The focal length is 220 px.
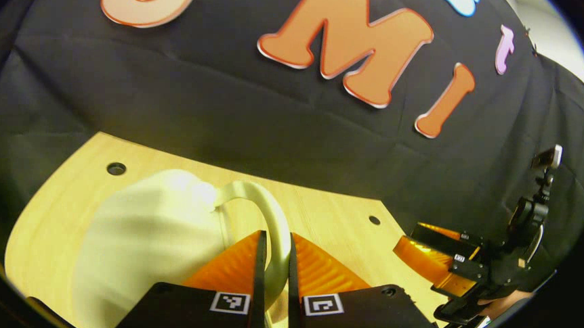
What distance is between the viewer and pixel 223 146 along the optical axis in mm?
583

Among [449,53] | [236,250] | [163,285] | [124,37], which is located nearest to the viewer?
[163,285]

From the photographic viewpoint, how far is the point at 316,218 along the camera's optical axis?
68.3 cm

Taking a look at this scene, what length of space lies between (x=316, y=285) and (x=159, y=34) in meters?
0.520

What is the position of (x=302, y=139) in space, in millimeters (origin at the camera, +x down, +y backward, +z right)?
(-77, -602, 30)

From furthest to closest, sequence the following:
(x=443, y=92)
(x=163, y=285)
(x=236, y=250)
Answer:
(x=443, y=92) → (x=236, y=250) → (x=163, y=285)

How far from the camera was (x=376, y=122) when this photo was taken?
581mm

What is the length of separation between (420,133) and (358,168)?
25.3cm

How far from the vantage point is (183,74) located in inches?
15.77

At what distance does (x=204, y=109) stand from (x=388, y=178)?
692 millimetres

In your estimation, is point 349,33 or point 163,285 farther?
point 349,33

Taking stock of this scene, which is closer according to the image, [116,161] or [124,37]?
[124,37]

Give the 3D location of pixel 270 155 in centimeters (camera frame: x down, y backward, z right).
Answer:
(-2.7, -63.4, -6.3)

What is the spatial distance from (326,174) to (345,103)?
29.3 centimetres

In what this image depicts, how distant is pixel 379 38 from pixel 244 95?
0.354 m

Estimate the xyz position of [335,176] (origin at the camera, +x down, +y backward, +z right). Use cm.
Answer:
(5.1, -73.4, 15.0)

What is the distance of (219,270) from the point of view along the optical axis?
0.096 m

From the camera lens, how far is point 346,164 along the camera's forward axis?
691mm

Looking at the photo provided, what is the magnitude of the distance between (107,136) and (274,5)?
0.668 meters

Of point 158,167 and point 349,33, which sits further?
point 158,167

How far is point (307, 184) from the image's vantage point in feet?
2.487

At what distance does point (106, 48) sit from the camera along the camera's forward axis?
0.292m

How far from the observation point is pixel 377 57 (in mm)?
424
